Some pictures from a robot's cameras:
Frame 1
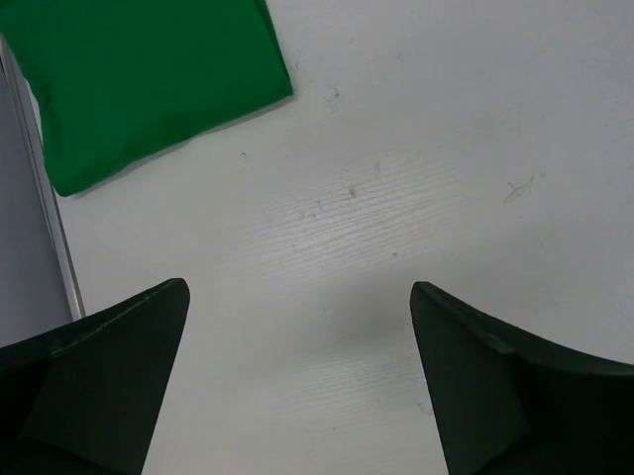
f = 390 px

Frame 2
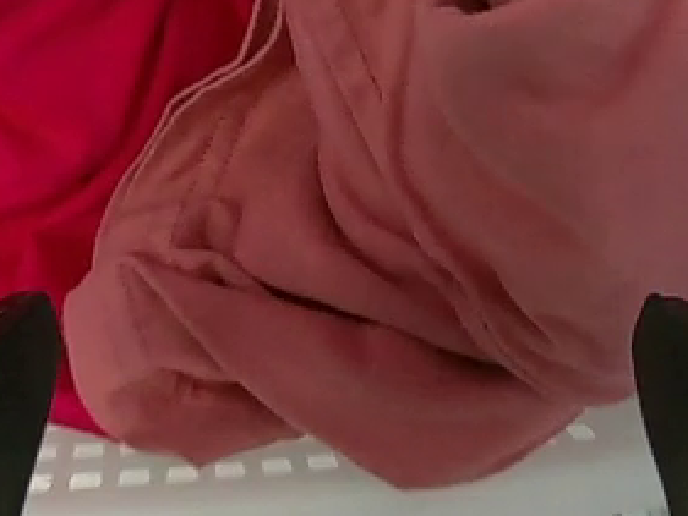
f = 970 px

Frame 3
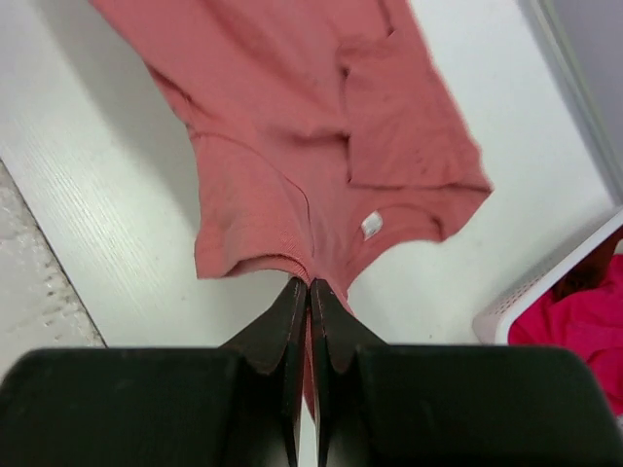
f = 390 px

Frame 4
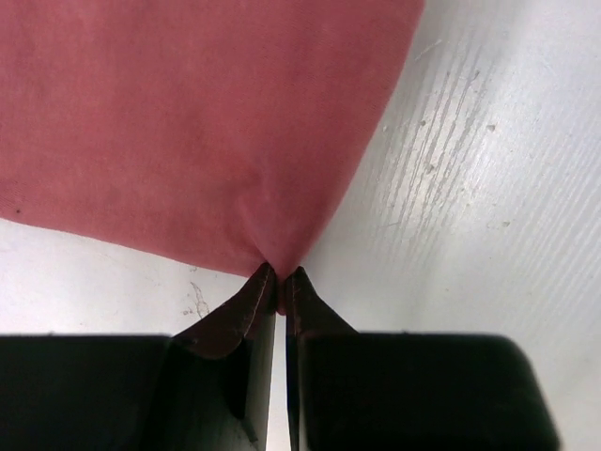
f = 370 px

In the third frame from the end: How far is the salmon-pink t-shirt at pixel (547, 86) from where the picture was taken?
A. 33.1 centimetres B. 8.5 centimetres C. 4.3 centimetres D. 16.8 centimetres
D
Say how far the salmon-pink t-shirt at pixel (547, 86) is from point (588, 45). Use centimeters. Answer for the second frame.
1.0 centimetres.
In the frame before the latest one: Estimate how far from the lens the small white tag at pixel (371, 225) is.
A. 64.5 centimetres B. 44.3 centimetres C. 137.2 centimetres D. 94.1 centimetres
B
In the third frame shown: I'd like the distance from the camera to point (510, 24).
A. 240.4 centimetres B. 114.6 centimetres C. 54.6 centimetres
C
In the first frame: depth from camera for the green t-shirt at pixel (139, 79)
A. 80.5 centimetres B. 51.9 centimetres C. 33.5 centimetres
C
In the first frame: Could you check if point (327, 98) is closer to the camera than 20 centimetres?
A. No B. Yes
A
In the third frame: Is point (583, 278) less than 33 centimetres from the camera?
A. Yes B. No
B
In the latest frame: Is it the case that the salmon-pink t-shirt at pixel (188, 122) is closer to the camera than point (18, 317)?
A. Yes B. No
A
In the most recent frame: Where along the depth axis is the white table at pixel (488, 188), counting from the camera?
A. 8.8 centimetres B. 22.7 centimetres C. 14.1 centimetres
C
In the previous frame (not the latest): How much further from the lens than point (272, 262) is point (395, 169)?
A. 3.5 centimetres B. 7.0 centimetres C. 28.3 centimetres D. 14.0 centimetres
C
